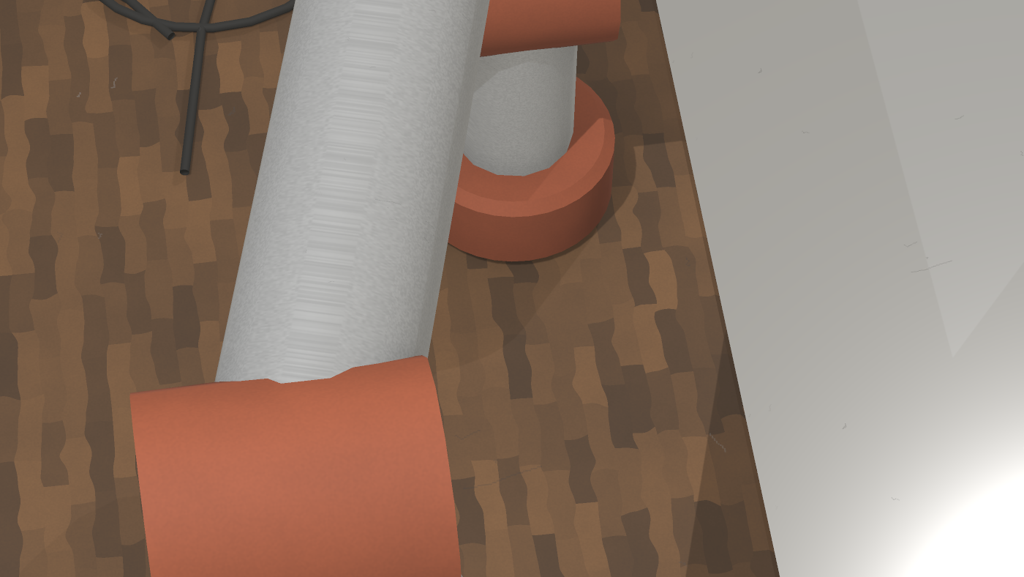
Please identify which of point (322, 446) and point (780, 395) is nearest the camera.
Answer: point (322, 446)
Point (311, 381) and point (525, 249): which one is nearer to the camera?
Answer: point (311, 381)
How distant is point (358, 72) from point (525, 249) in cm?
Answer: approx. 46.3 cm
depth from camera for point (870, 102)
Give it in cm.
Answer: approx. 230.0 cm
is point (541, 172) nearer to camera compared to point (358, 72)
(yes/no)
Answer: no
What is the distance between point (322, 446) and point (541, 172), measured point to point in cm?
Answer: approx. 51.2 cm
How far are point (780, 395) and point (870, 102) from each other in cm?
Answer: approx. 28.0 cm
